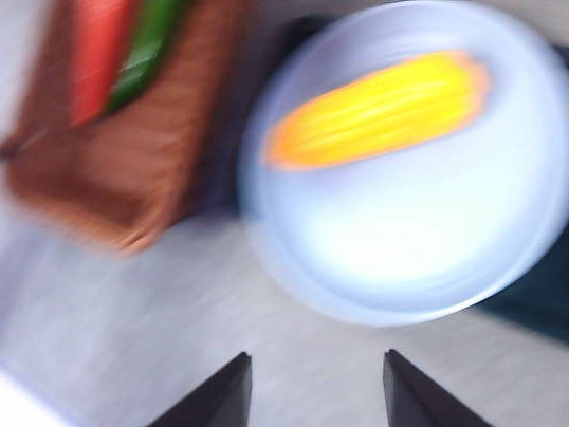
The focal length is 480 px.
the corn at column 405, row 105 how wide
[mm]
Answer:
46 mm.
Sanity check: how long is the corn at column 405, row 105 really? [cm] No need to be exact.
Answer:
15 cm.
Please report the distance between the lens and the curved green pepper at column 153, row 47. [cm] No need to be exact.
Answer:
38 cm.
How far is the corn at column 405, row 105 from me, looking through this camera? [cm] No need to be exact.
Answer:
27 cm.
